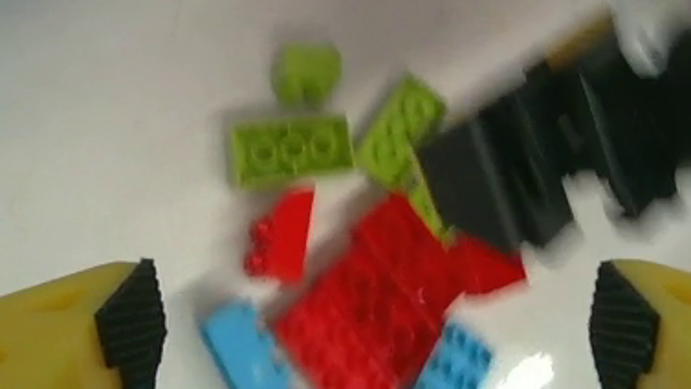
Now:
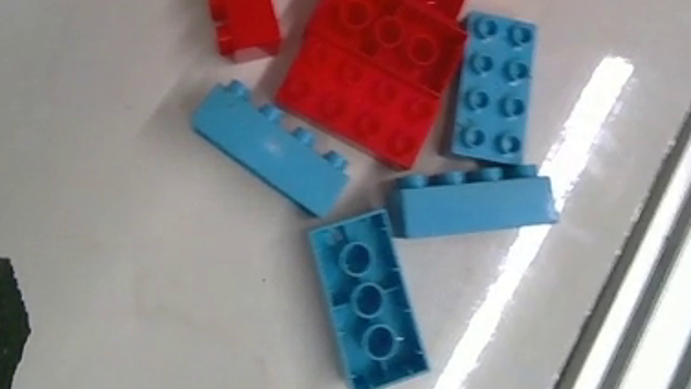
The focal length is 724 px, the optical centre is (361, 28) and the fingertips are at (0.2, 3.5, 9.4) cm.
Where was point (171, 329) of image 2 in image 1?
out of view
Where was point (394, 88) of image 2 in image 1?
[367, 359]
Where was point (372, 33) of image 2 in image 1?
[367, 305]
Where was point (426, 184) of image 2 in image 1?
out of view
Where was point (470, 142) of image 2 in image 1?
out of view
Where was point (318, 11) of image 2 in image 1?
[333, 268]
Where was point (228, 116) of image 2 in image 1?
[233, 330]
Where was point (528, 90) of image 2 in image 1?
out of view
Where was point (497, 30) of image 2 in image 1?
[465, 342]
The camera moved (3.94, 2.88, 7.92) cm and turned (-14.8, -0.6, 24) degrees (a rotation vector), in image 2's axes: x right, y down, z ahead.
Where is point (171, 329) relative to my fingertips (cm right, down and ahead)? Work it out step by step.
In image 1: out of view, so can't triangulate
Depth by eye ≈ 28.2 cm
Right of the camera = (x - centre x) · depth / focal length = (171 - 361) · 28.2 / 724 = -7.4 cm
Down from the camera = (y - centre y) · depth / focal length = (329 - 28) · 28.2 / 724 = 11.7 cm
Offset = (right, down, depth) - fingertips = (-7.4, 11.7, 28.2) - (0.2, 3.5, 9.4) = (-7.6, 8.2, 18.8) cm
If I closed now, would that point be between the fingertips? no
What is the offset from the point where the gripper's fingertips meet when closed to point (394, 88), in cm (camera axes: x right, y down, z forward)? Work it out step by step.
In image 1: (367, 359)
Lens distortion: small
Without the rotation = (367, 359) rotated by (14.8, 0.6, -24) degrees = (461, 128)
Shift in x = 461 - 394 = 67 px
Pixels from centre = 461 - 361 = 100 px
Depth = (focal length · move right - pixels from centre · move ahead) / shift = (724 · 3.94 - 100 · 7.92) / 67 = (2852.56 - 792) / 67 = 2060.56 / 67 = 30.8 cm
Right of the camera = (x - centre x) · depth / focal length = (394 - 361) · 30.8 / 724 = 1.4 cm
Down from the camera = (y - centre y) · depth / focal length = (88 - 28) · 30.8 / 724 = 2.6 cm
Offset = (right, down, depth) - fingertips = (1.4, 2.6, 30.8) - (0.2, 3.5, 9.4) = (1.2, -0.9, 21.4) cm
If I closed now, would that point be between the fingertips? no
